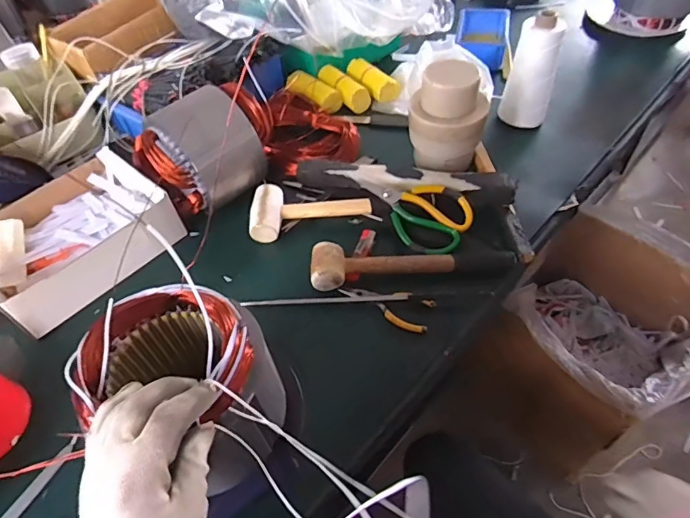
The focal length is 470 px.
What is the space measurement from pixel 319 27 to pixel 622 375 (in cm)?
102.0

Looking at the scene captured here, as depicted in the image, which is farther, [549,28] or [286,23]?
[286,23]

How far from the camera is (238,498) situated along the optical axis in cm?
46.2

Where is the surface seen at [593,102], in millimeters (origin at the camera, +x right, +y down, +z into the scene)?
(512, -323, 968)

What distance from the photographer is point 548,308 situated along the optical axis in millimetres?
1188

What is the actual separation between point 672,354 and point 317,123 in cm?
83.0

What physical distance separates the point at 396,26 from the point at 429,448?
74.0cm

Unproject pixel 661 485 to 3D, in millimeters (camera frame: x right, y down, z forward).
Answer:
(387, 277, 576)

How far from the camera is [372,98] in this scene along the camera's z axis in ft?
2.89

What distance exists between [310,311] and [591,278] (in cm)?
94.1

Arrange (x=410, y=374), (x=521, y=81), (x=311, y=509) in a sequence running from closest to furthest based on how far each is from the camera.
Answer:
(x=311, y=509), (x=410, y=374), (x=521, y=81)

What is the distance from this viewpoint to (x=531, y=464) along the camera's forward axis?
1222mm

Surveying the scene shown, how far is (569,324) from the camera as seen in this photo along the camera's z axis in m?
1.15

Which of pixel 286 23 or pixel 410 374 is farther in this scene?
pixel 286 23

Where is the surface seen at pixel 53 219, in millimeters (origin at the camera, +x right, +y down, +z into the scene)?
(-427, -58, 689)

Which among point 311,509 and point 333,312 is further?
point 333,312

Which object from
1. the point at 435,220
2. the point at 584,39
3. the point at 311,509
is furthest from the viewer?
the point at 584,39

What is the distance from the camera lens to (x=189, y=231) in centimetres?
70.4

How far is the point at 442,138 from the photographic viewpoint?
2.167ft

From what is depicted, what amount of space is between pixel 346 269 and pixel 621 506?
17.65 inches

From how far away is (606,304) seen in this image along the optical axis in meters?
1.21

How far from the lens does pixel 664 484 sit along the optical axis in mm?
575

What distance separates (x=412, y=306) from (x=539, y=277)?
0.92 m
